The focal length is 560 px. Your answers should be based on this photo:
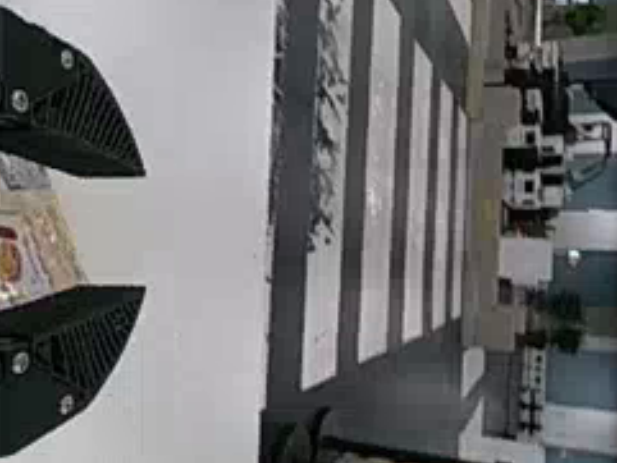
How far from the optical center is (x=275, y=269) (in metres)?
2.241

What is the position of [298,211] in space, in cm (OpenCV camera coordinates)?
(-4.4, -9.0, 242.1)

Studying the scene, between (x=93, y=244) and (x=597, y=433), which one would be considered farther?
(x=597, y=433)

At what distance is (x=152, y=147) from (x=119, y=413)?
212 mm

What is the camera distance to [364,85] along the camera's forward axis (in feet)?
10.272

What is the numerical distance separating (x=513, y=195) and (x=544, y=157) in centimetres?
107.8

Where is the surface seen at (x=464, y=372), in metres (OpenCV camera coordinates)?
(1.875, 1.690, 6.654)

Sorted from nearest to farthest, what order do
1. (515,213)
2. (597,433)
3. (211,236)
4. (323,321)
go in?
1. (211,236)
2. (323,321)
3. (515,213)
4. (597,433)

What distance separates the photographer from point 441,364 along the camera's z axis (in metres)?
5.338

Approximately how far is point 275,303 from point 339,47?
1351mm

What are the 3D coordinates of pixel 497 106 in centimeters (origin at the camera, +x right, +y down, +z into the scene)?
(221.3, -146.9, 644.6)

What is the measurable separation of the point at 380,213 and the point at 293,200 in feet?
3.964

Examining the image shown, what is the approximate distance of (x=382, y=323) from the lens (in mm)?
3562

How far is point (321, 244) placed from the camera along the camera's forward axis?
264.4 centimetres

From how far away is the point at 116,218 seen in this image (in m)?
0.423

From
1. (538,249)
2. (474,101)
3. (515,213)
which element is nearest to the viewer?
(474,101)

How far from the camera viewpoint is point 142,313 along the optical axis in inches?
17.75

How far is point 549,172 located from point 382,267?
677.3 centimetres

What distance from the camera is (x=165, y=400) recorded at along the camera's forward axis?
47.9 cm

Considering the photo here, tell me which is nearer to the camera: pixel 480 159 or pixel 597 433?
pixel 480 159

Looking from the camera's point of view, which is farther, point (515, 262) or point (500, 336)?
point (515, 262)

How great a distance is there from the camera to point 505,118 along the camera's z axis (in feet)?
21.277

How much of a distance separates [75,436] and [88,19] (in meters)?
0.295
